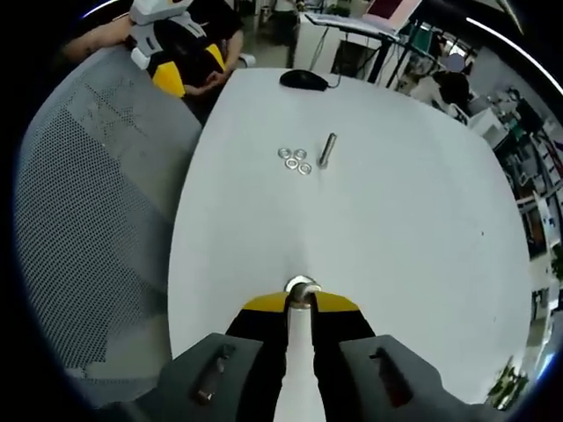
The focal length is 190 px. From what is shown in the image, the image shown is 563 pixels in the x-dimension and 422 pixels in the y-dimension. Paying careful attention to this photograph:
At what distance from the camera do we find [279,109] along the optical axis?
32.4 centimetres

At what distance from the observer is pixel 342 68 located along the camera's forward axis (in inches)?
69.57

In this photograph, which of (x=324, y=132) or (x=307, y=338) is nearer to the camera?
(x=307, y=338)

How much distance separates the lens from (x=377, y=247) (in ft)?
0.74

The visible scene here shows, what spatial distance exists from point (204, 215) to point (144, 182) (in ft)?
0.34

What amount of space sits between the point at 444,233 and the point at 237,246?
13.23 inches

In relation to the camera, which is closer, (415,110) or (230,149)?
(230,149)

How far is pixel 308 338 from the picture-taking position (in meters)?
0.17

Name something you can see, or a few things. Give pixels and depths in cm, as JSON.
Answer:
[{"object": "upright stud", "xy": [327, 149], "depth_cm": 24.0}, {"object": "washers", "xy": [294, 160], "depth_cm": 27.0}, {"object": "mouse", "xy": [304, 79], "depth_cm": 35.7}]

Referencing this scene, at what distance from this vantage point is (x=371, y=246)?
225 mm

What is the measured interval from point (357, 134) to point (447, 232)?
0.825ft

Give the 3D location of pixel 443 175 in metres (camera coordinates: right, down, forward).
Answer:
(0.335, -0.078, 0.312)

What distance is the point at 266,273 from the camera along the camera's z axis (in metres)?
0.20

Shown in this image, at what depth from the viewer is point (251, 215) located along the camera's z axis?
226 mm

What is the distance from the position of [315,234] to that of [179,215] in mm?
179

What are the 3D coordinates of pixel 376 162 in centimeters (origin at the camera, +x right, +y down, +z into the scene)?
(14.2, -8.3, 29.1)

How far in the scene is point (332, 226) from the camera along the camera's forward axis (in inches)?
9.13

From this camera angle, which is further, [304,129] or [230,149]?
[304,129]
